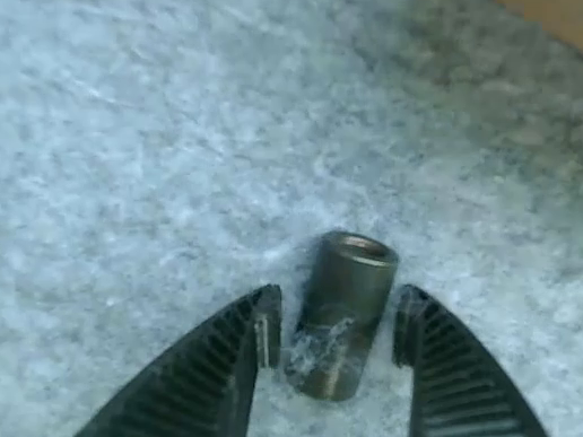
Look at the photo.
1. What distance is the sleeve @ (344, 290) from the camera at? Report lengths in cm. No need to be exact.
11 cm
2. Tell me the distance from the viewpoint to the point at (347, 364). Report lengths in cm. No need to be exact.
11 cm
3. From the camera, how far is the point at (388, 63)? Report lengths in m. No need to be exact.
0.11 m
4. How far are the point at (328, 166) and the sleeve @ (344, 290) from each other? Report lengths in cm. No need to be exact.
3 cm
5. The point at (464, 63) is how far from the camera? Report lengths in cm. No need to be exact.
11 cm
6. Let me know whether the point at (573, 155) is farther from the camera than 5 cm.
yes
